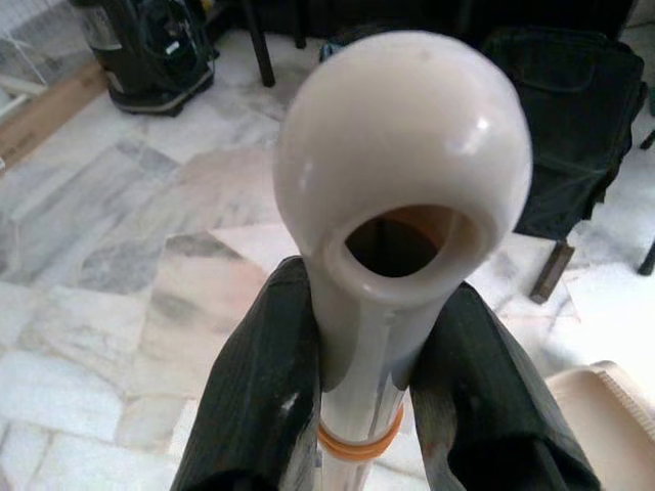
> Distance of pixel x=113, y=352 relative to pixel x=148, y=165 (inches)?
That's roughly 22.7 inches.
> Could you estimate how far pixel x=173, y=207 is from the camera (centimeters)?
Close to 109.9 centimeters.
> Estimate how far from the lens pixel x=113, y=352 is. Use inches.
Its depth is about 34.2 inches.
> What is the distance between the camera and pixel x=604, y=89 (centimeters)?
I'd estimate 90.6 centimeters.
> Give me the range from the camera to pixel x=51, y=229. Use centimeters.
That's 108.4 centimeters.
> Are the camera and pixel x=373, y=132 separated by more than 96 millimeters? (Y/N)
N.
